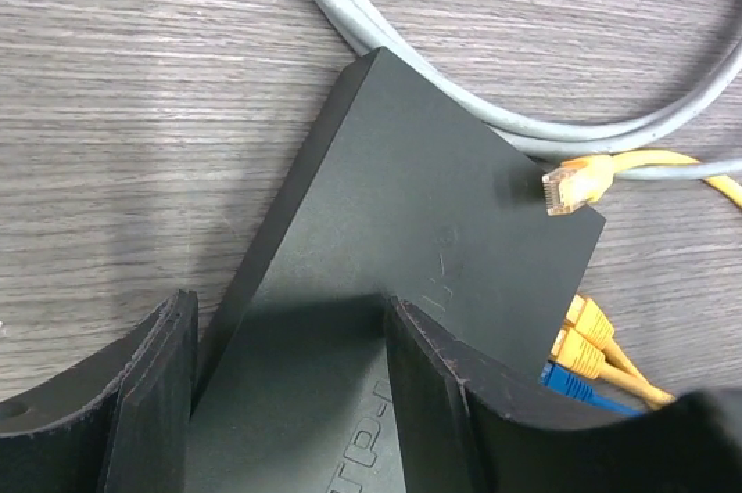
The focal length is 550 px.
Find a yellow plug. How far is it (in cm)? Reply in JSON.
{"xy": [573, 186], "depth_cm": 16.3}
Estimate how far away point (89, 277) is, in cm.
14.8
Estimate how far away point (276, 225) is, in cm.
14.9
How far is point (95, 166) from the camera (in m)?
0.15
